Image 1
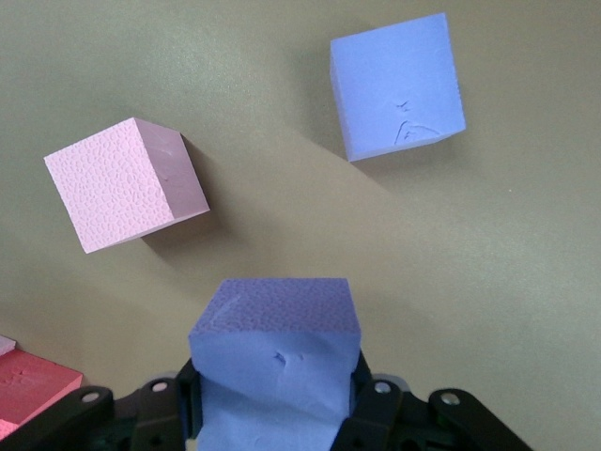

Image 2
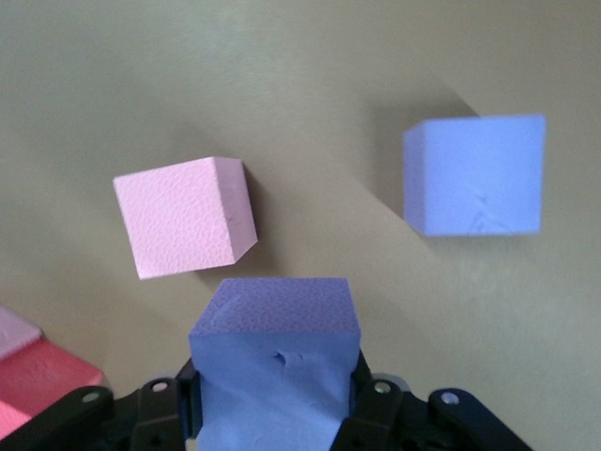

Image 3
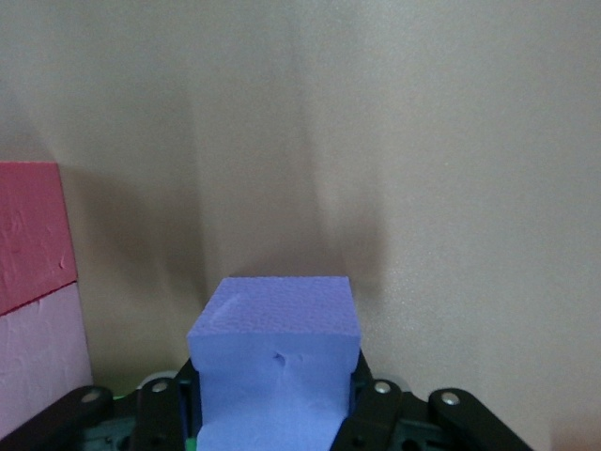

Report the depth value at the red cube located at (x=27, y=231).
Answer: 156 mm.
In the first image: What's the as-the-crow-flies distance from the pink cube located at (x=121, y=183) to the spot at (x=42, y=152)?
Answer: 120 mm.
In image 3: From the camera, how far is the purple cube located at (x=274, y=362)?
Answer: 124 mm.
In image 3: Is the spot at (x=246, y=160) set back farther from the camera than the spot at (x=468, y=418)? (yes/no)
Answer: Yes.
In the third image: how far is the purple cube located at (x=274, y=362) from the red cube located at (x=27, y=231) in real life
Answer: 122 mm.
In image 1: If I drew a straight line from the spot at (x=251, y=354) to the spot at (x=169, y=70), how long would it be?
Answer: 217 mm.
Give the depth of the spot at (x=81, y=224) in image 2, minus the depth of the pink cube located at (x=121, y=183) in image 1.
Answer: 73 mm.
